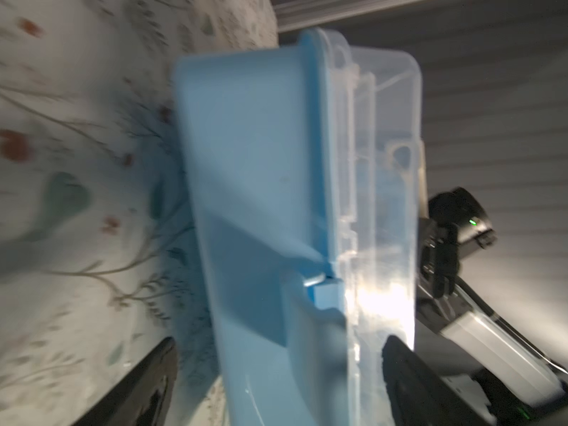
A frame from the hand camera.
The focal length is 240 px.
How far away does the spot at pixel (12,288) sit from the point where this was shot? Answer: 86 millimeters.
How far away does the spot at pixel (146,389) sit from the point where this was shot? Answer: 72 millimeters.
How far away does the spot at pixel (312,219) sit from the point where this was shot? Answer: 116 millimeters.
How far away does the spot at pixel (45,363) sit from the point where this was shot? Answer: 95 millimeters.
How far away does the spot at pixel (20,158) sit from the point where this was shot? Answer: 90 millimeters.
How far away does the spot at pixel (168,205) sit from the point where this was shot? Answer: 171 millimeters.
